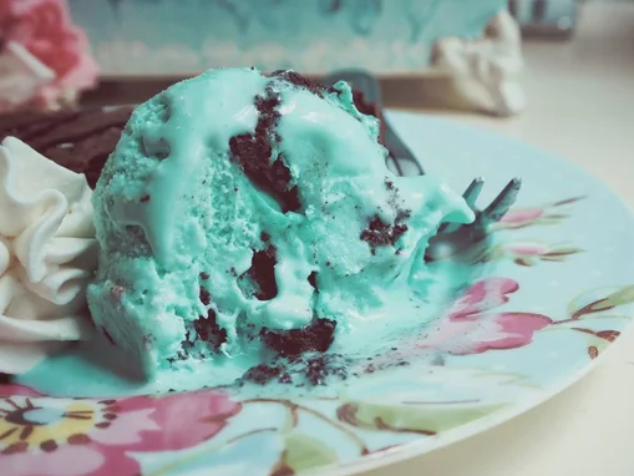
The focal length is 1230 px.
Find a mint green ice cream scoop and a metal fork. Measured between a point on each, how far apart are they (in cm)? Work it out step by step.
Mint green ice cream scoop: at (257, 222), depth: about 23.0 cm
Metal fork: at (415, 167), depth: about 28.5 cm
Offset across the image: about 3.7 cm
Depth offset = 28.5 - 23.0 = 5.5 cm
Total distance = sqrt(offset across the image^2 + depth offset^2) = sqrt(3.7^2 + 5.5^2) = 6.6 cm
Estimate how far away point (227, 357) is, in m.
0.228
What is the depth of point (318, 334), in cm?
23.1
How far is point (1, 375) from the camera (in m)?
0.220
